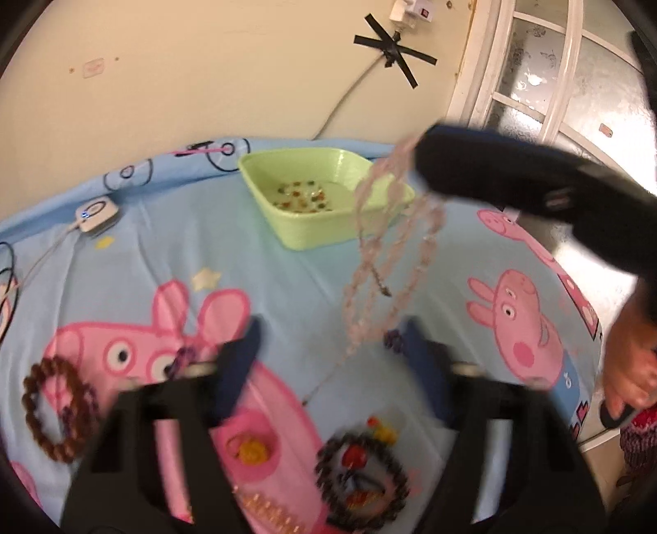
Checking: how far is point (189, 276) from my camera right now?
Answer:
About 201mm.
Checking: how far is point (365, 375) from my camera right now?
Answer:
About 167mm.
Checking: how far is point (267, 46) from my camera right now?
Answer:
About 268mm.
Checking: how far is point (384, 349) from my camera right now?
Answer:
About 185mm.
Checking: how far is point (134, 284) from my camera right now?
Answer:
About 179mm.
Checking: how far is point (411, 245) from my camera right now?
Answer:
About 291mm.
